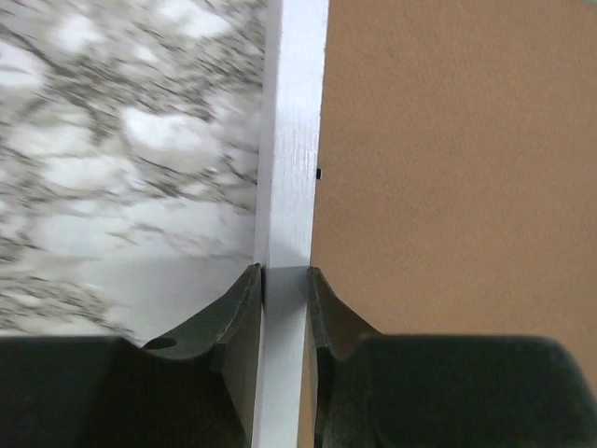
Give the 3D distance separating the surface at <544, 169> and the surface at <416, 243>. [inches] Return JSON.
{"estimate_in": 3.4}
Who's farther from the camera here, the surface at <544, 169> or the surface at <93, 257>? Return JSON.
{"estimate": "surface at <544, 169>"}
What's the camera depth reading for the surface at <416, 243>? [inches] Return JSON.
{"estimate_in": 6.8}
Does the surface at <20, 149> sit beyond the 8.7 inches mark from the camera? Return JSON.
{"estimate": false}
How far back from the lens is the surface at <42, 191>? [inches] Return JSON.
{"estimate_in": 5.3}
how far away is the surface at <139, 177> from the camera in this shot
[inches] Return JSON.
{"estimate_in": 5.7}
